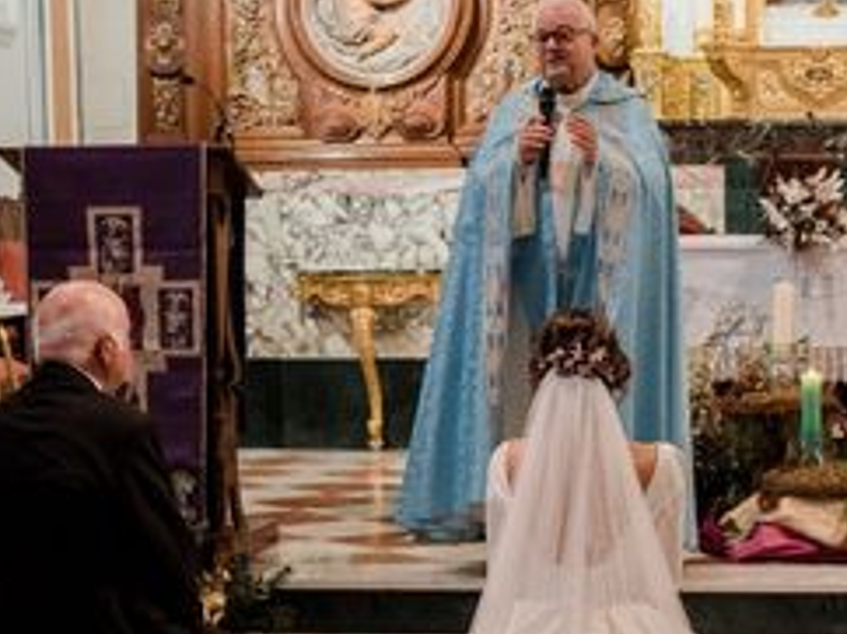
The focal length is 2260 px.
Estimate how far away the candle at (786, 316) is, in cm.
889.1
